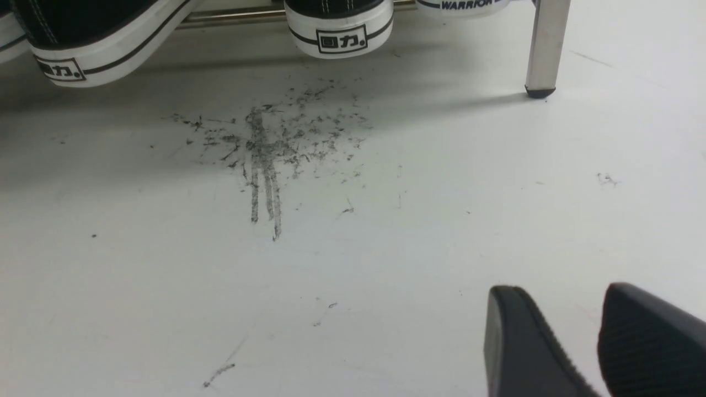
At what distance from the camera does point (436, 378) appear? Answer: The camera is 23.6 centimeters from point (436, 378).
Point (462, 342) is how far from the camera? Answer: Around 24.8 centimeters.
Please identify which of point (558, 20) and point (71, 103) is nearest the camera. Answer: It's point (558, 20).
